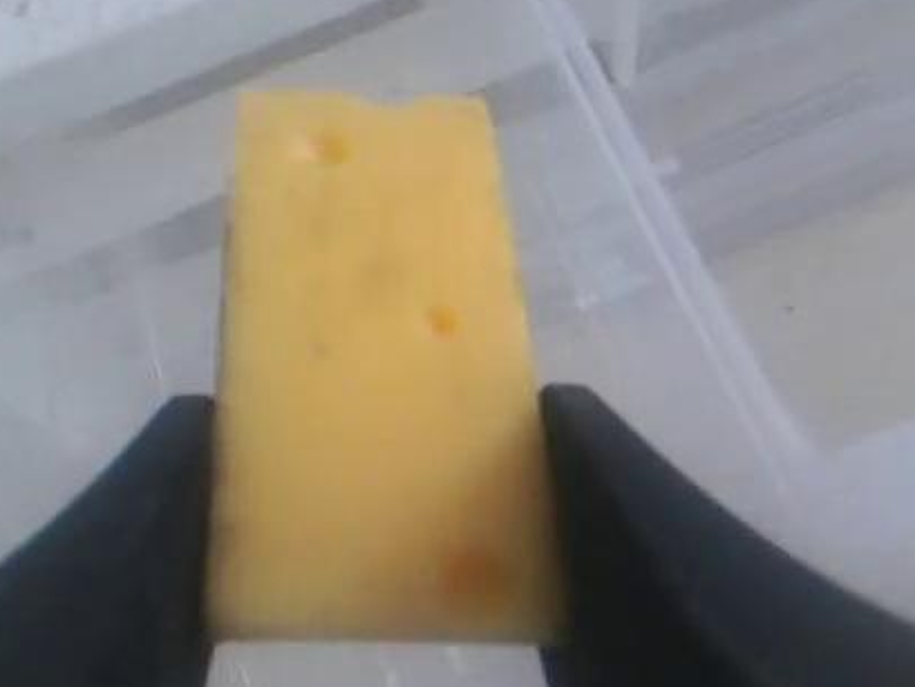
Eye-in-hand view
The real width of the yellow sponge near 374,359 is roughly 33 mm.
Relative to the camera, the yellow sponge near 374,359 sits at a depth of 115 mm.
